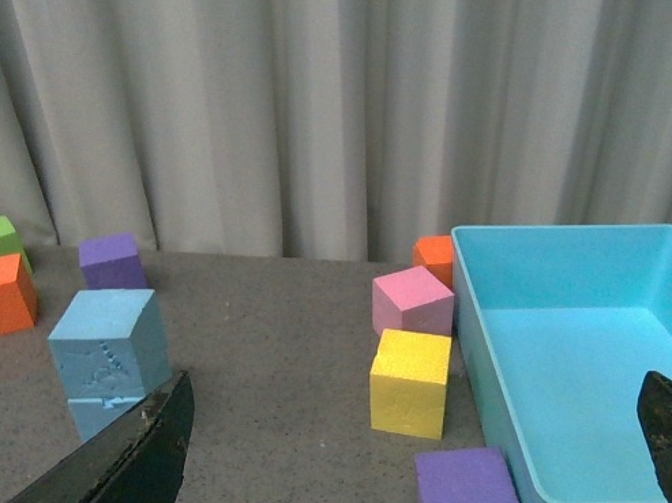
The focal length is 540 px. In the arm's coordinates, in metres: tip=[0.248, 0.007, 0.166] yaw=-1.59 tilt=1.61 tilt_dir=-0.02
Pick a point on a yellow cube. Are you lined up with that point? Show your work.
Yellow cube: at (409, 367)
Spot straight below the gripper: below the image
Gap right in the image ≈ 0.024 m
Gap up in the image ≈ 0.260 m
Image right, in the arm's axes = (cos(yaw), sin(yaw)) = (cos(-1.59), sin(-1.59)) = (-0.019, -1.000)
Image up, in the arm's axes = (-sin(yaw), cos(yaw)) = (1.000, -0.019)
Move = gap right · image right + gap up · image up = 0.024 · (-0.019, -1.000) + 0.260 · (1.000, -0.019) = (0.260, -0.029) m
New position = tip + move = (0.248, 0.007) + (0.260, -0.029) = (0.508, -0.022) m
Length of the move = √(0.260² + (-0.029)²) = 0.262 m
Lined up (within 0.02 m)? 0.262 ≥ 0.02, so no
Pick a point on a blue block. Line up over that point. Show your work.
Blue block: at (107, 342)
Spot straight below the gripper: below the image
Gap right in the image ≈ -0.189 m
Gap up in the image ≈ 0.228 m
Image right, in the arm's axes = (cos(yaw), sin(yaw)) = (cos(-1.59), sin(-1.59)) = (-0.019, -1.000)
Image up, in the arm's axes = (-sin(yaw), cos(yaw)) = (1.000, -0.019)
Move = gap right · image right + gap up · image up = -0.189 · (-0.019, -1.000) + 0.228 · (1.000, -0.019) = (0.232, 0.185) m
New position = tip + move = (0.248, 0.007) + (0.232, 0.185) = (0.480, 0.192) m
Length of the move = √(0.232² + 0.185²) = 0.297 m
Lined up to begin with (within 0.02 m)? 0.297 ≥ 0.02, so no
